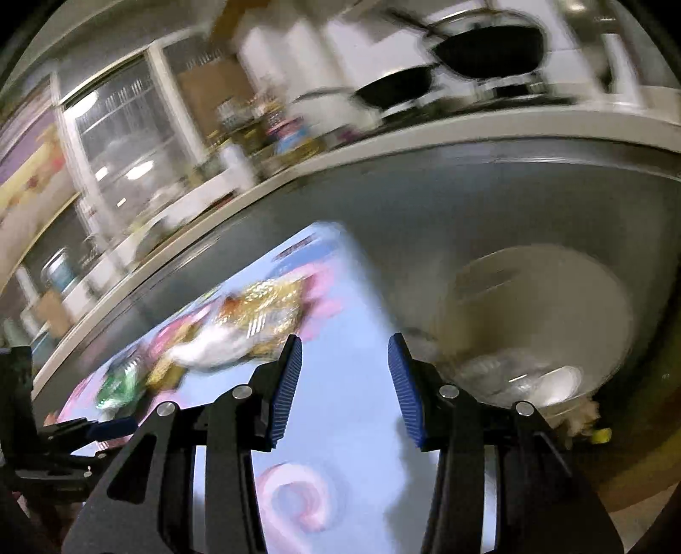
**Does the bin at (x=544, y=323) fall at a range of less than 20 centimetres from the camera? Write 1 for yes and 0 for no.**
0

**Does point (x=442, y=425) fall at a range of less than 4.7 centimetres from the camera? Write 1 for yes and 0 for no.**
0

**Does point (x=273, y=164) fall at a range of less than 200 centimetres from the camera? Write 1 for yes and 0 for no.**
1

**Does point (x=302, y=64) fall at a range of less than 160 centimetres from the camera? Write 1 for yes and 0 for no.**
1

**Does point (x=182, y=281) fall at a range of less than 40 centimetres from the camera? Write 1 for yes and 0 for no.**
0

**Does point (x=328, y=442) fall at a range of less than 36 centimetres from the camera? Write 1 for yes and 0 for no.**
1

